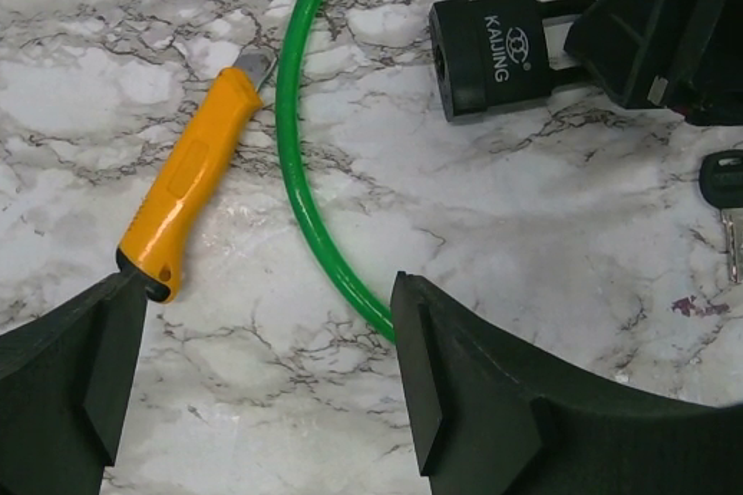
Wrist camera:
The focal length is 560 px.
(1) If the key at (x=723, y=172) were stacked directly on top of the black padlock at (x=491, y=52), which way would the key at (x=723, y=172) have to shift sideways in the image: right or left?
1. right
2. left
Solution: 2.
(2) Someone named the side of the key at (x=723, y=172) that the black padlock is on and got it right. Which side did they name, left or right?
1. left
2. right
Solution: 1.
